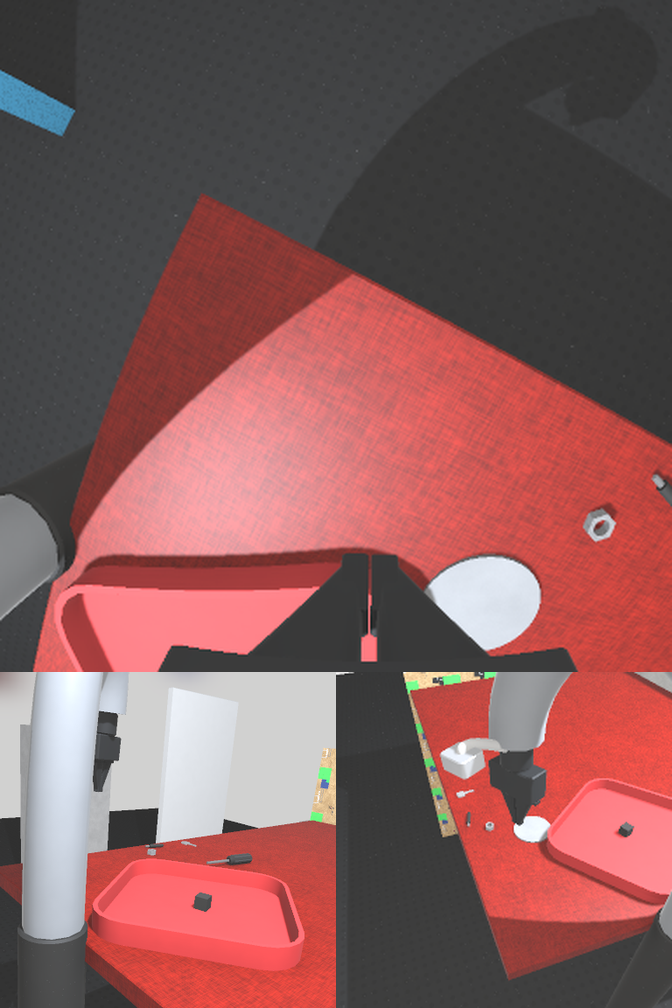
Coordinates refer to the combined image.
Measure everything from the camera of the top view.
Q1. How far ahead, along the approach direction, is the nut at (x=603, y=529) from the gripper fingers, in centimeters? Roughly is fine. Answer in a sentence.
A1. Along where the gripper points, the separation between its tips and the nut at (x=603, y=529) is 15 cm.

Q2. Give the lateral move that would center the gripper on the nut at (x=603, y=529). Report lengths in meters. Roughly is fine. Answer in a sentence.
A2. Taken left-right from the claw, the nut at (x=603, y=529) is located 0.16 m to the right.

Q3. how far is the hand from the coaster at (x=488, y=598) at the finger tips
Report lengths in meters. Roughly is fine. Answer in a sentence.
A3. The distance from the fingertips to the coaster at (x=488, y=598) is 0.21 m.

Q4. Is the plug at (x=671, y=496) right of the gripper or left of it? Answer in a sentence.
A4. Relative to the gripper, the plug at (x=671, y=496) is on the right.

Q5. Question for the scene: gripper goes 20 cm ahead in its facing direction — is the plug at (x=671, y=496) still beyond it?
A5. No

